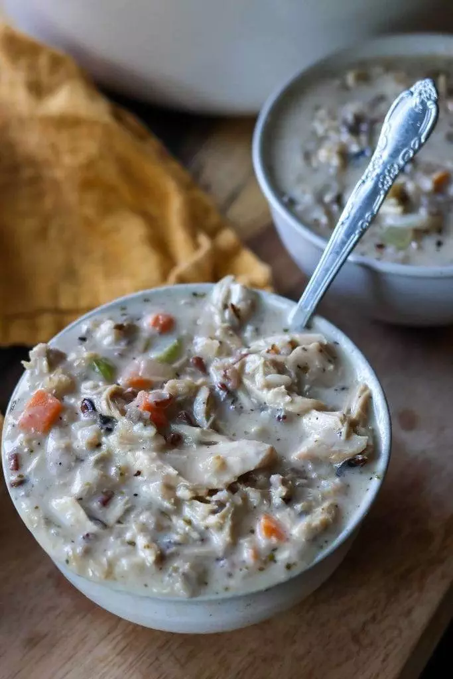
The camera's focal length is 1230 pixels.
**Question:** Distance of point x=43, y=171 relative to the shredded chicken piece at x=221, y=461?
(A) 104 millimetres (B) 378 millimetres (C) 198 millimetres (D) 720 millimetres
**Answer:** (C)

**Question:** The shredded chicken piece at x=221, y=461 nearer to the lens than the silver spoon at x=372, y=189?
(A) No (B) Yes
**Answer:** (B)

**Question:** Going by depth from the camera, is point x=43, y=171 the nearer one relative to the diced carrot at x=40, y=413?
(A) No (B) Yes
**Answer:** (A)

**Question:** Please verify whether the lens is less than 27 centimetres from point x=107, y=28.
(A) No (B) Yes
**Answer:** (A)

